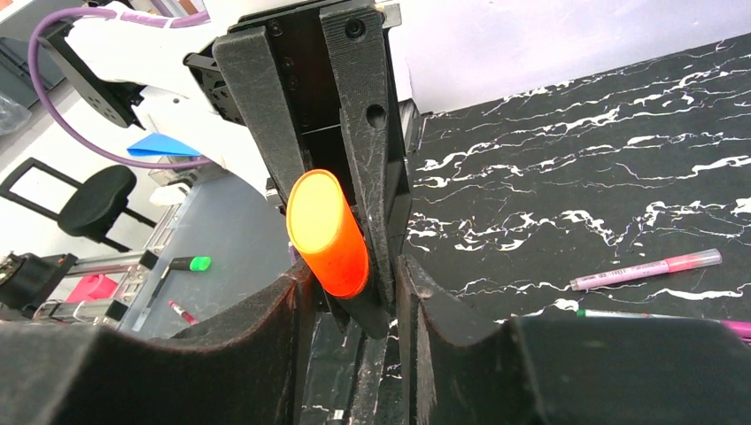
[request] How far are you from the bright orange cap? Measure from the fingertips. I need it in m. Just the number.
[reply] 0.052
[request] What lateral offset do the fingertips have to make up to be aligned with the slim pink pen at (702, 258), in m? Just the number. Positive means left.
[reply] -0.294
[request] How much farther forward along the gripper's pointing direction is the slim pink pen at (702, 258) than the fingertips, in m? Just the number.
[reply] 0.098
